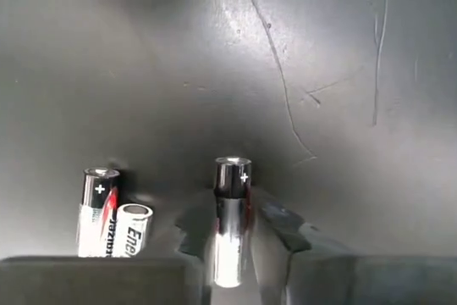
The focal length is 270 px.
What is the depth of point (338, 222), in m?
0.10
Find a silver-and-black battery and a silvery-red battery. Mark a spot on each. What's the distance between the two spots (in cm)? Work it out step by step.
Silver-and-black battery: pixel (234, 166), depth: about 9.6 cm
Silvery-red battery: pixel (96, 229), depth: about 10.3 cm
Offset across the image: about 5.6 cm
Depth offset = 10.3 - 9.6 = 0.7 cm
Total distance = sqrt(offset across the image^2 + depth offset^2) = sqrt(5.6^2 + 0.7^2) = 5.6 cm
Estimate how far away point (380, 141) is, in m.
0.10
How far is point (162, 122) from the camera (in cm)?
10.0
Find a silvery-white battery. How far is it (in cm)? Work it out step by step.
Location: (134, 214)
Opposite edges: (116, 229), (149, 232)
Span in the image = sqrt((149 - 116)^2 + (232 - 229)^2) = 33 px
True span: about 1.3 cm
Distance = focal length * true span / span in the image = 270 * 1.3 / 33 = 10.6 cm
